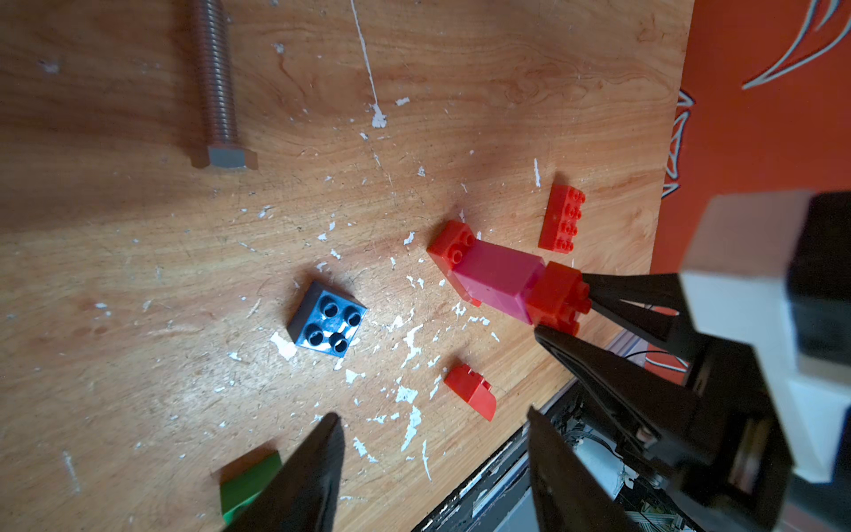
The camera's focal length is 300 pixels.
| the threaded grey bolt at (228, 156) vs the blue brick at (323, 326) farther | The blue brick. |
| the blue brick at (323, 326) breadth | 0.04 m. |
